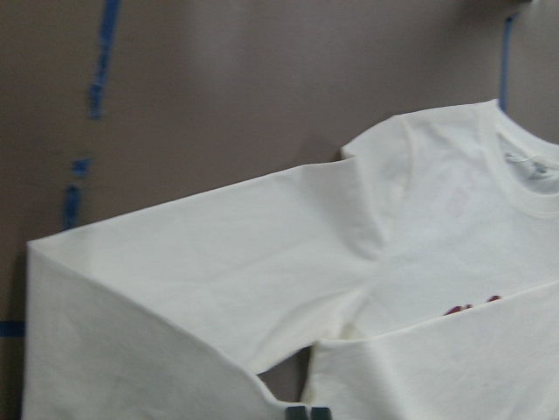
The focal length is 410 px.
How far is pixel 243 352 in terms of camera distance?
30.8 cm

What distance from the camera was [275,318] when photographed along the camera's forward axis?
321 mm

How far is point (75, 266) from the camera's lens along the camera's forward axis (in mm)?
270

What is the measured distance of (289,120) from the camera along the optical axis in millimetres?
341

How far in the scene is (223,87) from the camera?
12.66 inches

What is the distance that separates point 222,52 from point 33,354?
252mm

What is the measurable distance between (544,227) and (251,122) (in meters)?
0.351

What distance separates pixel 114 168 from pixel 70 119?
4.3 cm

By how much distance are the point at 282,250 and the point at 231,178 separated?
7.1cm

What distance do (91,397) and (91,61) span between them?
22.5 centimetres

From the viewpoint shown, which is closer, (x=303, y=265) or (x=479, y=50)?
(x=303, y=265)

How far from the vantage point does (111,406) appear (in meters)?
0.253

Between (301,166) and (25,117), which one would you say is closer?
(25,117)

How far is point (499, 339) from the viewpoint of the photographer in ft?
1.311

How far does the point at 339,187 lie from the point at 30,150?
23.4cm

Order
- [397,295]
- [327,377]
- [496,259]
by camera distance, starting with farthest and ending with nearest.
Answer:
[496,259], [397,295], [327,377]

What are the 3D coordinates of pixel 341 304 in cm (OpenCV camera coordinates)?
(5.2, 7.7, 34.4)

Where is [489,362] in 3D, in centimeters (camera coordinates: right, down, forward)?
(20.4, 14.6, 39.4)

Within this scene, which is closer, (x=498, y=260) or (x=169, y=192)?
(x=169, y=192)

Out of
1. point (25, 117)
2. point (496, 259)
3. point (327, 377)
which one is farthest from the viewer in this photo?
point (496, 259)

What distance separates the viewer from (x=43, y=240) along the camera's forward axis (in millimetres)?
265

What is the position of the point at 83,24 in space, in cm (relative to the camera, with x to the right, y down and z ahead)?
(-13.9, -13.2, 28.6)

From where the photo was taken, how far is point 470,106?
42.1 centimetres
